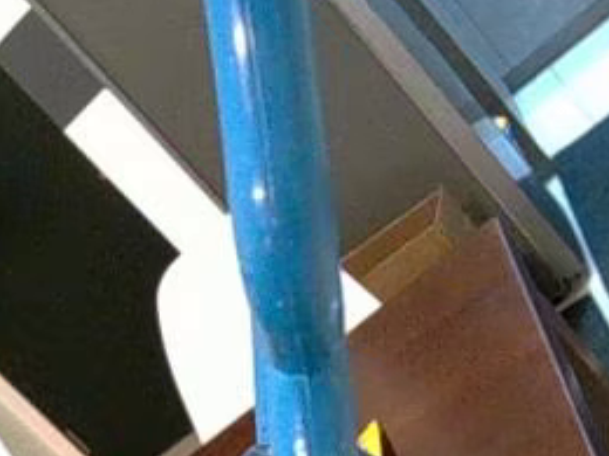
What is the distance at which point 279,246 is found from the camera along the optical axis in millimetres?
60

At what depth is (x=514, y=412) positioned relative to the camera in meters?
0.427

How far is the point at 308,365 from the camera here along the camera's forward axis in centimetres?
6.1

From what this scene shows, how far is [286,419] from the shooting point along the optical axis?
0.062m

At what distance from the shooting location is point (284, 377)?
62 millimetres
